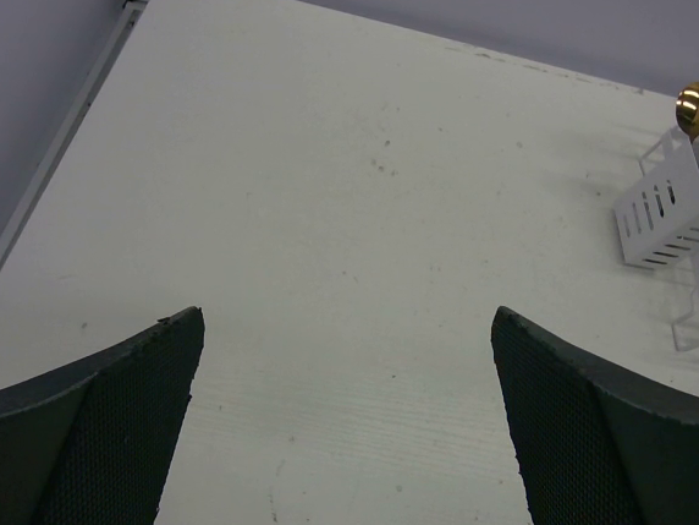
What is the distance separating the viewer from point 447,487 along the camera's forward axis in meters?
0.379

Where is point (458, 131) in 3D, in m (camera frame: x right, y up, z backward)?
(0.129, 0.154, -0.557)

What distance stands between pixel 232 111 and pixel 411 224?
229 millimetres

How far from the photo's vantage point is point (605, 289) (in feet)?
1.607

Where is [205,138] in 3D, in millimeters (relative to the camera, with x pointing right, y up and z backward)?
(-148, 128, -498)

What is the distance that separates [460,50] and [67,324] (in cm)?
55.1

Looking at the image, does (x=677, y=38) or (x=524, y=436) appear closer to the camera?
(x=524, y=436)

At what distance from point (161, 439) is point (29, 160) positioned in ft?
1.518

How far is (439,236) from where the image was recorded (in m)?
0.487

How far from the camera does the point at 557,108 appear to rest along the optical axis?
604 millimetres

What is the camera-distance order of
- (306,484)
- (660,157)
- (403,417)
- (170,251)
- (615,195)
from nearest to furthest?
(306,484) → (403,417) → (170,251) → (615,195) → (660,157)

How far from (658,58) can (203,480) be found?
2.426ft

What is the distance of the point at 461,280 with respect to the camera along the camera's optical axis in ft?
1.534

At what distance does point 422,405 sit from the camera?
0.406 meters

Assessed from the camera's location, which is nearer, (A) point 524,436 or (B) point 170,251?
(A) point 524,436

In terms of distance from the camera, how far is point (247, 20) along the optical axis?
1.932ft

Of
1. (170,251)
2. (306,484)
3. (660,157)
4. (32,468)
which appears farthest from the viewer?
(660,157)

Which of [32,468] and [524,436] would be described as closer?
[32,468]

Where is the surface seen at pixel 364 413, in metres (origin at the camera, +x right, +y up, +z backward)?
(0.013, -0.125, -0.397)

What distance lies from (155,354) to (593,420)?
9.9 cm

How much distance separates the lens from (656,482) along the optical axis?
0.063 m

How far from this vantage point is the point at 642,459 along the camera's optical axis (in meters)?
0.066

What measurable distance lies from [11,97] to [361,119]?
1.120 ft
